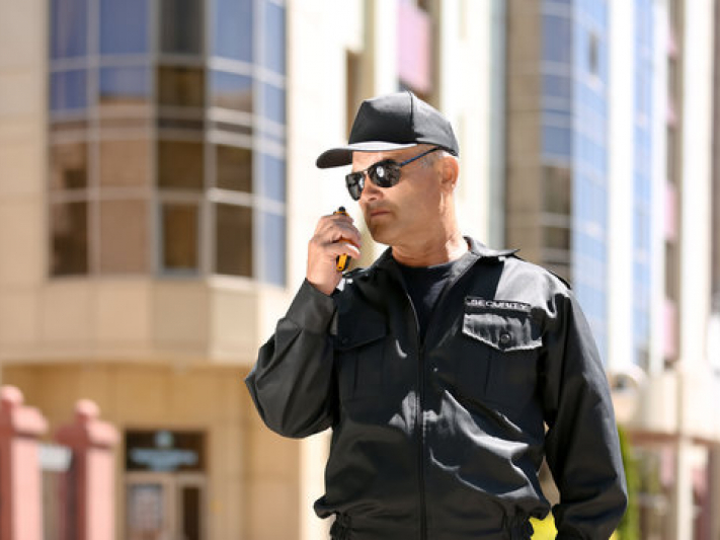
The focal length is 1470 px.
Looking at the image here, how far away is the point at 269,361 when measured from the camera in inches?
130

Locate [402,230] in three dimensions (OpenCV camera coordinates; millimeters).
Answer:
(98, -91, 3378)

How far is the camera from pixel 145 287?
2125 centimetres

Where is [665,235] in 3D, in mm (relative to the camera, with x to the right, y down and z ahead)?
(8730, -983, 41818)

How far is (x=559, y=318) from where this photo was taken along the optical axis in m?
3.39

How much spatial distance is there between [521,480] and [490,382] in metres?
0.23

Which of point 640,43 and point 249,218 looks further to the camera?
point 640,43

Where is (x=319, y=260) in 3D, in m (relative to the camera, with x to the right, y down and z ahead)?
(-0.09, -0.02, 3.26)

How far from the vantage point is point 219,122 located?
2159 cm

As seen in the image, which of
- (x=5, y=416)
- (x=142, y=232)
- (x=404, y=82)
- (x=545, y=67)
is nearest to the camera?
(x=5, y=416)

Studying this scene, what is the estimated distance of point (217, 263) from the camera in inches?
854

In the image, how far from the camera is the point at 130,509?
76.9 ft

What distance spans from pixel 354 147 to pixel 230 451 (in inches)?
831

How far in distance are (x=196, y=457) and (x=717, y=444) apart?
13.7 meters

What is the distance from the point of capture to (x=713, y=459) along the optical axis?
156 ft

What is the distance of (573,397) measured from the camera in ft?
11.1

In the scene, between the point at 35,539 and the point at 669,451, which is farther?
the point at 669,451

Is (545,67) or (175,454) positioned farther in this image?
(545,67)

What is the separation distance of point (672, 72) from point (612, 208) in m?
11.1

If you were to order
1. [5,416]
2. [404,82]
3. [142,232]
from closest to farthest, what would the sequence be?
1. [5,416]
2. [142,232]
3. [404,82]

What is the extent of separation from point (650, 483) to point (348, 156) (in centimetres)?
3600

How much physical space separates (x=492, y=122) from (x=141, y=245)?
37.4 feet

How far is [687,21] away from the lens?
143 feet
